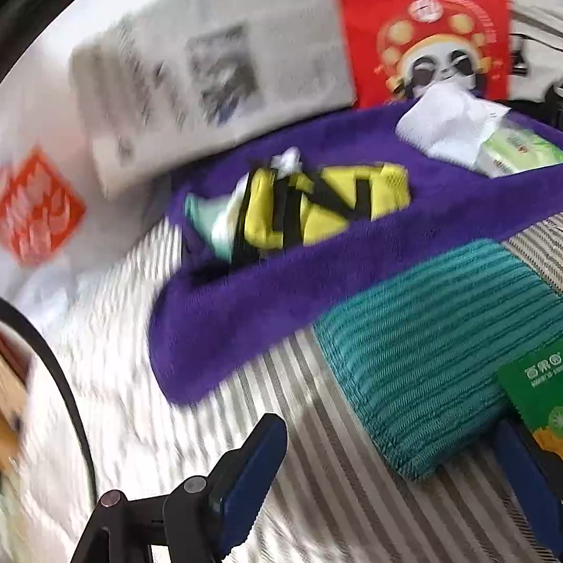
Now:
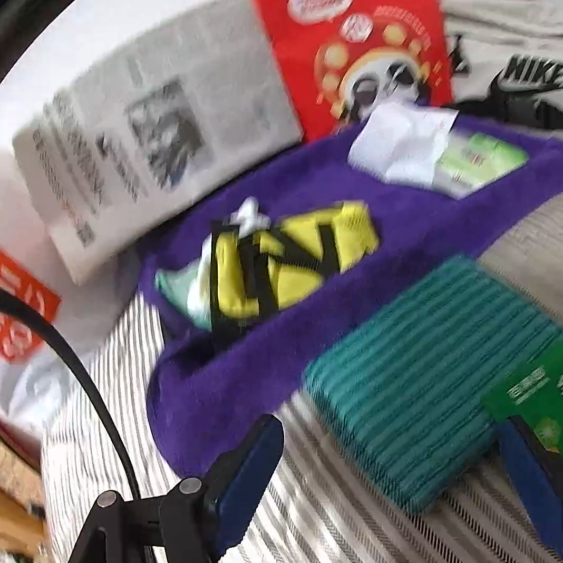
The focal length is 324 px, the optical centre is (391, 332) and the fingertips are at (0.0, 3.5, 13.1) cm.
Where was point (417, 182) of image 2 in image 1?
[460, 160]
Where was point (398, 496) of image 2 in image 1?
[397, 455]
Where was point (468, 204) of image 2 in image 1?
[506, 183]
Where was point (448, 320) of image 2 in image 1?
[471, 291]
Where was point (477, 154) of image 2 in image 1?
[522, 144]
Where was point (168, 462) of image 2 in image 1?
[157, 377]
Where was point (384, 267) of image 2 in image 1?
[413, 221]
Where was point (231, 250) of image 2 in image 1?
[267, 184]
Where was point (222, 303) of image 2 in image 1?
[247, 231]
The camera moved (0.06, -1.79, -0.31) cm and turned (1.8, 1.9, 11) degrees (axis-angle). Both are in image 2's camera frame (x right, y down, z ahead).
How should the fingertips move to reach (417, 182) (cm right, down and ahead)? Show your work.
In image 1: (460, 160)
Lens distortion: too large to triangulate
Depth ≈ 25.0 cm
Right of the camera ≈ 2.2 cm
Down from the camera ≈ -12.6 cm
From the fingertips = (right, down, depth) - fingertips = (2.2, -12.6, 25.0) - (0.0, 3.5, 13.1) = (2.2, -16.1, 11.9) cm
Between the fingers? no
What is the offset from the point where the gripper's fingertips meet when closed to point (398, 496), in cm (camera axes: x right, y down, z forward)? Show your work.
In image 1: (397, 455)
Lens distortion: too large to triangulate
Depth ≈ 11.8 cm
Right of the camera ≈ 0.3 cm
Down from the camera ≈ 6.5 cm
From the fingertips = (right, down, depth) - fingertips = (0.3, 6.5, 11.8) - (0.0, 3.5, 13.1) = (0.3, 3.0, -1.3) cm
Between the fingers? no
